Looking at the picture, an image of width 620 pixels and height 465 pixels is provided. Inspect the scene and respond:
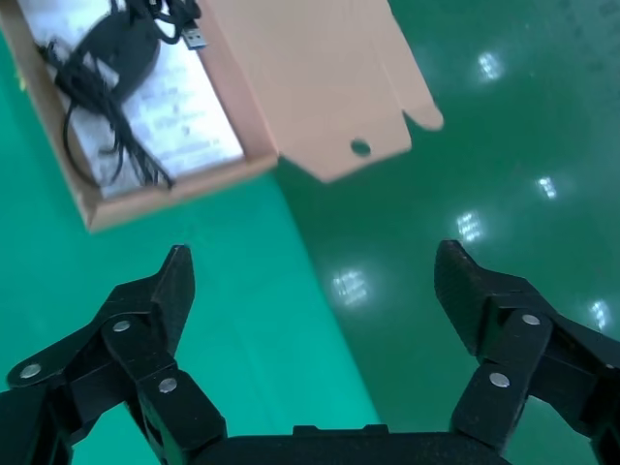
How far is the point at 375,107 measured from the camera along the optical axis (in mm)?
487

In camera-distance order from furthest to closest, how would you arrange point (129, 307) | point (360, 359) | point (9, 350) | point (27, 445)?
1. point (360, 359)
2. point (9, 350)
3. point (129, 307)
4. point (27, 445)

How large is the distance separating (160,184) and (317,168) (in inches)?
6.01

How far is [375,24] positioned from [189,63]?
0.760 feet

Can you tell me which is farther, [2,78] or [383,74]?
[383,74]

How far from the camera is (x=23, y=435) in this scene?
7.2 centimetres

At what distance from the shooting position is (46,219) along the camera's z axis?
1.113 feet

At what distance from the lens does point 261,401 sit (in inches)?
15.72

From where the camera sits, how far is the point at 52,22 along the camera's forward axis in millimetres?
376

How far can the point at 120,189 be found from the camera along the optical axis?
36.9 centimetres

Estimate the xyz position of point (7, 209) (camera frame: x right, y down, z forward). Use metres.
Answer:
(-0.244, -0.018, 0.326)

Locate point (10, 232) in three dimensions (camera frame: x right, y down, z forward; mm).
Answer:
(-240, 0, 323)

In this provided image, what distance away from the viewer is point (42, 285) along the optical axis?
32.6 cm

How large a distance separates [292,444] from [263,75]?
0.399m

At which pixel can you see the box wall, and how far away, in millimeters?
(165, 193), 360 millimeters

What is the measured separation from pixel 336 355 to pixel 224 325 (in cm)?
13.2

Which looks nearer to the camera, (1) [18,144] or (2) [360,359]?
(1) [18,144]

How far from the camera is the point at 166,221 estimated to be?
0.393m
